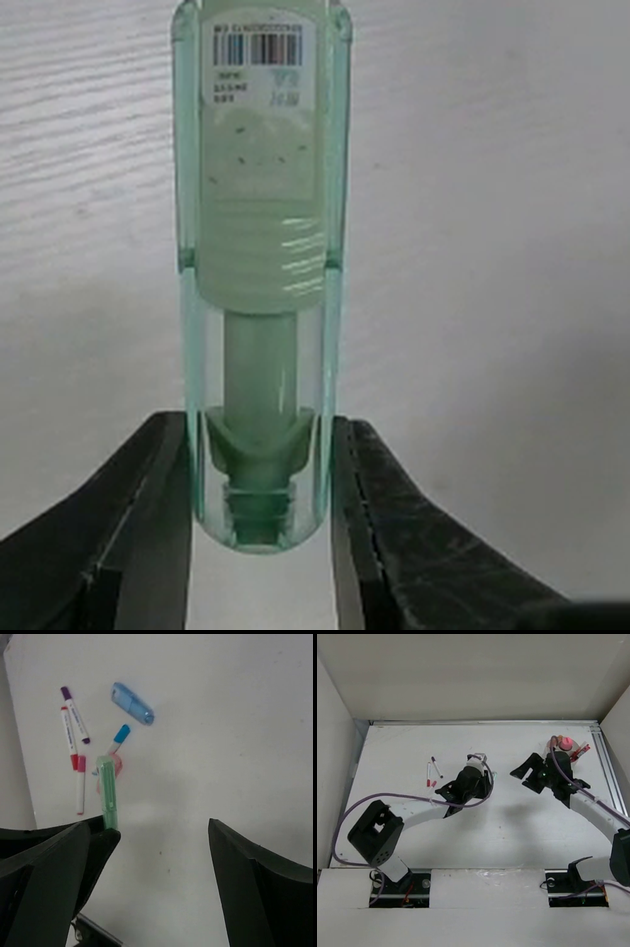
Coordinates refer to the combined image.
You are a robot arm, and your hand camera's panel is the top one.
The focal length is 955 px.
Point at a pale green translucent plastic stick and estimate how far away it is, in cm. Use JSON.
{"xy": [264, 224], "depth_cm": 13.6}
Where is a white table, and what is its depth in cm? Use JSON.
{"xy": [608, 343], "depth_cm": 28.9}
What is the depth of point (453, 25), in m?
0.280
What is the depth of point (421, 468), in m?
0.264
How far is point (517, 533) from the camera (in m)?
0.272
